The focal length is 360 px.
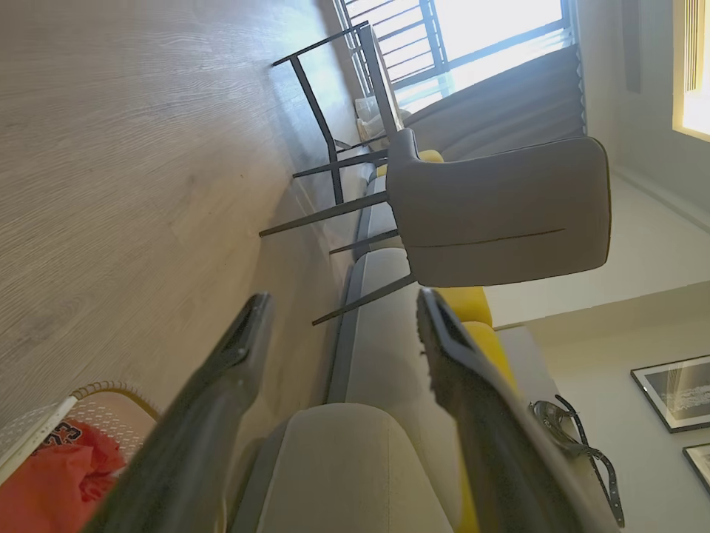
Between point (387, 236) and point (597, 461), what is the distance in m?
1.615

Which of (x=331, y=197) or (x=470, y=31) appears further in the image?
(x=470, y=31)

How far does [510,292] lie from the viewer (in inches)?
106.37

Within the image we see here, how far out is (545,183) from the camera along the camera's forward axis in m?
0.875

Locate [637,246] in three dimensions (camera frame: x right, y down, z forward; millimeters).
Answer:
(2158, -150, 2711)

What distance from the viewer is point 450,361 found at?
0.074 m

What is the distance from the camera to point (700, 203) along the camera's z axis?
112.57 inches

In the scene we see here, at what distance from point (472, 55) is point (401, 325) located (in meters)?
3.220

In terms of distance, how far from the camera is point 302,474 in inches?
26.02

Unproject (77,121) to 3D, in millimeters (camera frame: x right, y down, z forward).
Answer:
(-485, -252, 606)

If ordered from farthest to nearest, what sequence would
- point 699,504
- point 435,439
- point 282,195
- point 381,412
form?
point 699,504 > point 282,195 > point 435,439 > point 381,412

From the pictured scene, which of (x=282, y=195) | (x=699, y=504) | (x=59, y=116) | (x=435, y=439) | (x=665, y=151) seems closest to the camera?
(x=59, y=116)

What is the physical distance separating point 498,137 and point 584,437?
8.938 ft

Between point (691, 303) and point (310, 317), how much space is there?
2.604m

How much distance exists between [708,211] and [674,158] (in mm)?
545

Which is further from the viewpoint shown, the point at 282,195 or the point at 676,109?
the point at 676,109

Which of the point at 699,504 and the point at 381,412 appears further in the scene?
the point at 699,504

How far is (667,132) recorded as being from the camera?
9.816 ft

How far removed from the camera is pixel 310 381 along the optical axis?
45.68 inches

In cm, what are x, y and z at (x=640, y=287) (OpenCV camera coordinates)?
(190.3, 14.1, 237.9)

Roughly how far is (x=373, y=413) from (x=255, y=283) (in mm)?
480

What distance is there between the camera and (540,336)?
2509mm

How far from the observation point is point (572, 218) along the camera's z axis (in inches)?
35.30
